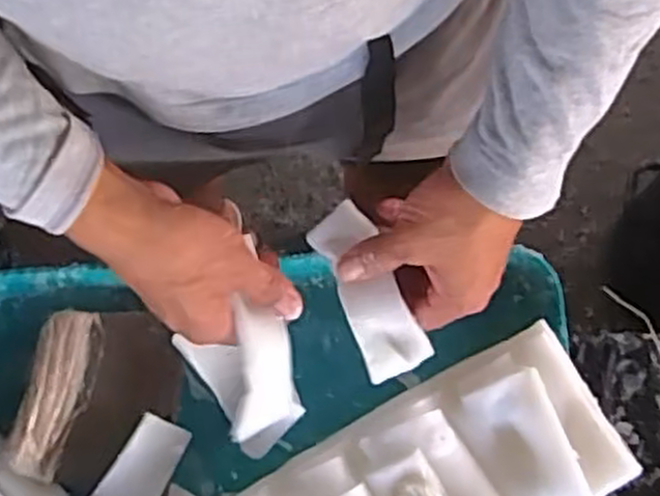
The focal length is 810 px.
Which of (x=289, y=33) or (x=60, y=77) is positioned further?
(x=60, y=77)

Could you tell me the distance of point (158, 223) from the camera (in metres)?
0.446

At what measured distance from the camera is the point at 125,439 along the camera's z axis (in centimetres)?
57.8

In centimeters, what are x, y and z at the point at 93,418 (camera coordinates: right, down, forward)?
(-16.7, 12.1, 57.4)

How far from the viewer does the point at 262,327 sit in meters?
0.497

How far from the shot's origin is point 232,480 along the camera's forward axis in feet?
1.872

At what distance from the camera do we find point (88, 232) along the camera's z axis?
1.447ft

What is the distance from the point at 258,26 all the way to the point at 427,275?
22.1 cm

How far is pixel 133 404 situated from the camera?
0.582 metres

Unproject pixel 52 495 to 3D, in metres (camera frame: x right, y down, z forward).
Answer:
(-0.191, 0.170, 0.556)

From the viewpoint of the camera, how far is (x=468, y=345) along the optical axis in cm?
58.6

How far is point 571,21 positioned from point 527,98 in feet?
0.141

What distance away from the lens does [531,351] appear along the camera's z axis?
541 millimetres

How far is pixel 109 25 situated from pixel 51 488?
0.365m

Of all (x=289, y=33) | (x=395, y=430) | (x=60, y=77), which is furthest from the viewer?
(x=395, y=430)

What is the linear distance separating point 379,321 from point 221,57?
0.221 meters

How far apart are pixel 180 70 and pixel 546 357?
0.317 metres

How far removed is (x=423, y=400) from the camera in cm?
54.2

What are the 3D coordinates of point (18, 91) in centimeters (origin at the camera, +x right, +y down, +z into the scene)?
(-15.9, -7.9, 41.5)

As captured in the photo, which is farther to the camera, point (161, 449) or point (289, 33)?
point (161, 449)

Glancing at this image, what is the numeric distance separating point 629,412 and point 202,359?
0.306 metres

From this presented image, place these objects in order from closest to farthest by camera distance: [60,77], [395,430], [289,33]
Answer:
[289,33] → [60,77] → [395,430]
